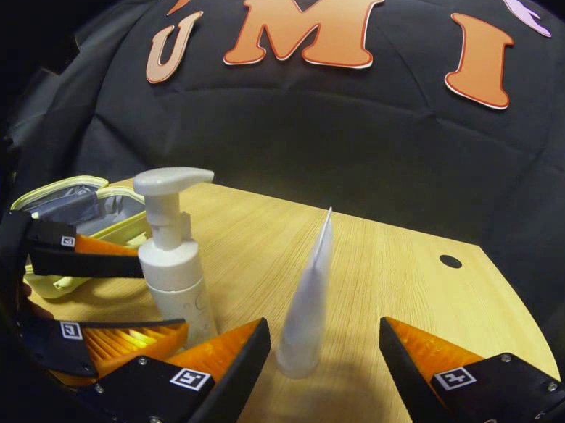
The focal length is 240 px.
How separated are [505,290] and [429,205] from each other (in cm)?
29.0

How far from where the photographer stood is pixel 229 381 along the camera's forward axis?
0.074 metres

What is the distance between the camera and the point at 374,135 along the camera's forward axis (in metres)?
0.441

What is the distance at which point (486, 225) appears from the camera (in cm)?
42.1

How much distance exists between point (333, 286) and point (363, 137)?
1.142 ft

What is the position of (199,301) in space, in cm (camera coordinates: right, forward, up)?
(-6.5, 15.5, -7.4)

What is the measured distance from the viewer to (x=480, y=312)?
23.2cm

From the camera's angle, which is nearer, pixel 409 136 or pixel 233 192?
pixel 409 136

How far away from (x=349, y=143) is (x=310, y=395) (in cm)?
50.0

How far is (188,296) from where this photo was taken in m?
0.146

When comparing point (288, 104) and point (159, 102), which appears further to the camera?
point (159, 102)

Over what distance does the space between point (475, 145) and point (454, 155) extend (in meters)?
0.059

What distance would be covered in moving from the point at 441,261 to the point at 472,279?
8.1 centimetres

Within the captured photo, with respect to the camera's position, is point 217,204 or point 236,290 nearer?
point 236,290

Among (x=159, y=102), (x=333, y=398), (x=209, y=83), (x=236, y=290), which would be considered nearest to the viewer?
(x=333, y=398)

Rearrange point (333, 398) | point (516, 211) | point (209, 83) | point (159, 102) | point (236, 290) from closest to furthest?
1. point (333, 398)
2. point (236, 290)
3. point (516, 211)
4. point (209, 83)
5. point (159, 102)

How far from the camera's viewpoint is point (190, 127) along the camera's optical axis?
609mm

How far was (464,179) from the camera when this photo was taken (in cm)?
40.1

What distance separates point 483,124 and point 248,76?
545 mm

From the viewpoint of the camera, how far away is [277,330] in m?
0.228

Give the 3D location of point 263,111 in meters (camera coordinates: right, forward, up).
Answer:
(-0.053, 0.507, 0.268)

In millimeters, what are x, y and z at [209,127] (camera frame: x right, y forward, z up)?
(-209, 587, 260)

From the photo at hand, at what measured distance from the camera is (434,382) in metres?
0.052
